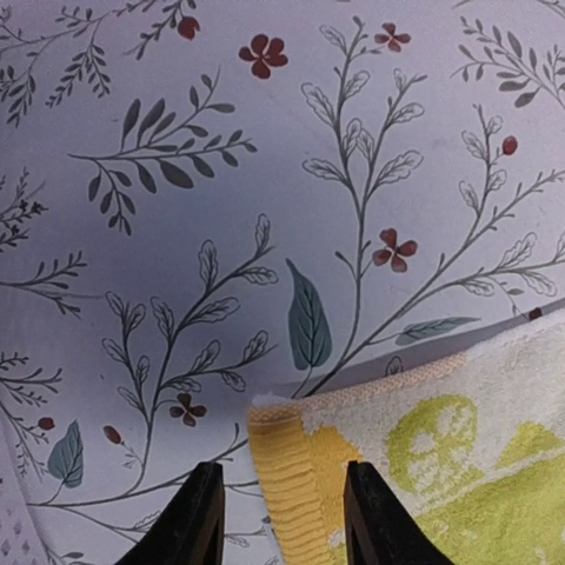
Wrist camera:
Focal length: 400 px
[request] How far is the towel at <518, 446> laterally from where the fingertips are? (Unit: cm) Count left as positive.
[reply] -8.8
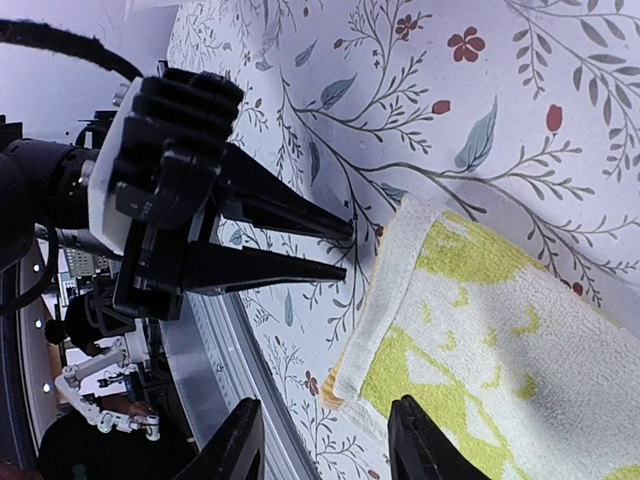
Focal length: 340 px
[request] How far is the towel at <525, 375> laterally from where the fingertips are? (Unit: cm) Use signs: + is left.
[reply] -6.4
